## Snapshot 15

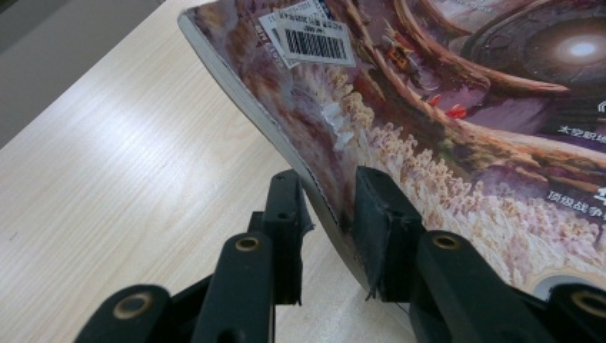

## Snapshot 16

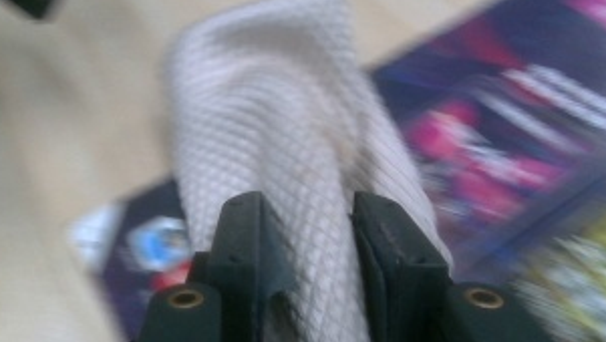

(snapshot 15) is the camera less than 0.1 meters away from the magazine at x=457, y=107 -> No.
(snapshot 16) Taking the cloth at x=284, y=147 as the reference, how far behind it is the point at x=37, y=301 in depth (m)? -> 0.023 meters.
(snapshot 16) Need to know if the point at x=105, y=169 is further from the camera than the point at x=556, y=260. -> Yes.
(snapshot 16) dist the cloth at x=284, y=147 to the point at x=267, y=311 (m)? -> 0.033 meters.
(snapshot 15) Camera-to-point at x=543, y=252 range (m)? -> 0.119 meters.
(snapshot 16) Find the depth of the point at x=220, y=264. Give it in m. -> 0.067 meters.
